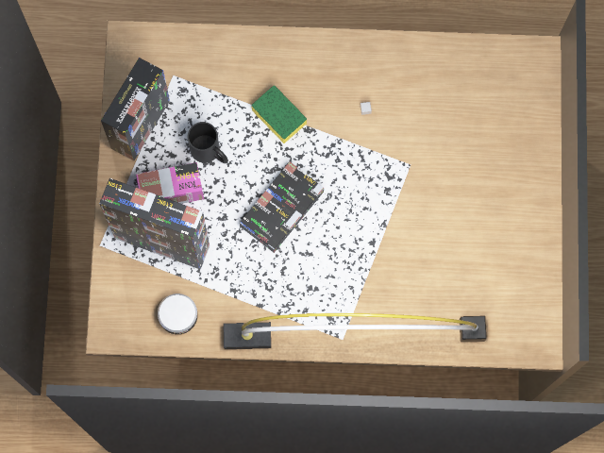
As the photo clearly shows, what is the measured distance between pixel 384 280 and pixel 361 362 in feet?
0.613

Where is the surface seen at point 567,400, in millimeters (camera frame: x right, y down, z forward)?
(678, 444, 4056)

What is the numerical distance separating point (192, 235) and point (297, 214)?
0.362 meters

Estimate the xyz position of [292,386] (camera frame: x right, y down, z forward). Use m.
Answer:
(-0.025, 0.408, 4.056)

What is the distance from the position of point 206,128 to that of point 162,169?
0.446 feet

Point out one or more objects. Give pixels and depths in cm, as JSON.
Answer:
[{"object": "can", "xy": [177, 313], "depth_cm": 339.8}]

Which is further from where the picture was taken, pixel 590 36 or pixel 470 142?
pixel 590 36

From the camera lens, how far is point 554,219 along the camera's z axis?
3.493 metres

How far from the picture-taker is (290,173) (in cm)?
346.8

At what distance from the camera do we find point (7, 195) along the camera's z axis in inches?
136.94

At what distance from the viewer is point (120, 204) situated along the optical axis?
124.65 inches

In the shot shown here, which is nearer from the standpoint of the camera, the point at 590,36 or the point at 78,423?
the point at 78,423

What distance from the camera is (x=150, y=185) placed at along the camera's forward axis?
341.8cm

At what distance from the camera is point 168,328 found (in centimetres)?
339.1

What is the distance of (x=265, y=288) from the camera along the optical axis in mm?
3446

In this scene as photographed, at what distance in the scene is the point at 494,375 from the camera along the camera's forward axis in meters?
4.069

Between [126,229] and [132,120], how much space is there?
0.229 m
